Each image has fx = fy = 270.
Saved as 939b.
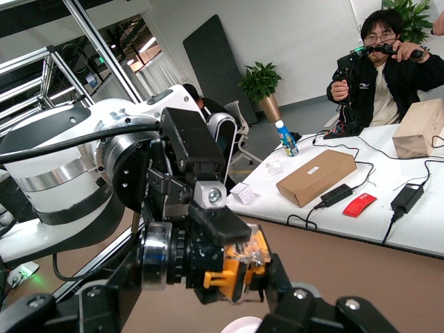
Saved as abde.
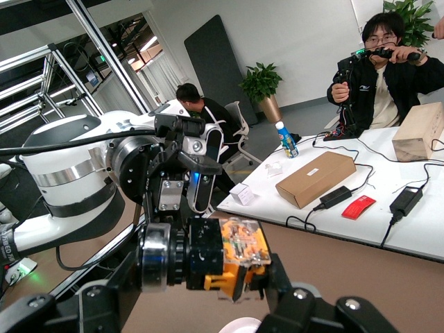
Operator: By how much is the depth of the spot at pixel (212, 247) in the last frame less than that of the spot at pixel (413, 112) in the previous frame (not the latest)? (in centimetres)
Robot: 90.2 cm
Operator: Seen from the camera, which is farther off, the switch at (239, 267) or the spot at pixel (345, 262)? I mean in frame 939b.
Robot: the spot at pixel (345, 262)
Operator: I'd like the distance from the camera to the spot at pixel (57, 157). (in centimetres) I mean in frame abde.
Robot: 31.3 cm
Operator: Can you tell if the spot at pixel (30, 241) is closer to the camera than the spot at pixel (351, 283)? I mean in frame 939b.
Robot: yep
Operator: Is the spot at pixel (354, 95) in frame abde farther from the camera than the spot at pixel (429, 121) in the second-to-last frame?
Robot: yep
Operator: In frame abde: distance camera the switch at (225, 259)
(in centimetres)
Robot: 13.4 cm
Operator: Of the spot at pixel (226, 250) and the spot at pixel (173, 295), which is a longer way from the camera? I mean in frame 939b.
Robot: the spot at pixel (173, 295)
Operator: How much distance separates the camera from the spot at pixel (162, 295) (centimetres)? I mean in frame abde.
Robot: 99.7 cm
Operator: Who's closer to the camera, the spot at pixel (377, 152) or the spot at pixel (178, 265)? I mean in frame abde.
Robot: the spot at pixel (178, 265)
